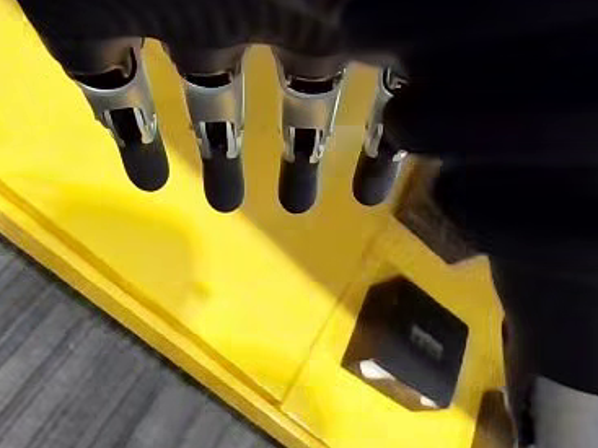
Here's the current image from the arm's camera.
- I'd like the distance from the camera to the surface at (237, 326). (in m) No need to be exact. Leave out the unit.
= 0.44
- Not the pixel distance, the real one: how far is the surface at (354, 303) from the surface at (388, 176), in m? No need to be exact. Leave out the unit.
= 0.35
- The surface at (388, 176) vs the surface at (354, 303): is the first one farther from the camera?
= No
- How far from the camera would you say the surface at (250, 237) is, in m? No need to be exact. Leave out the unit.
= 0.47
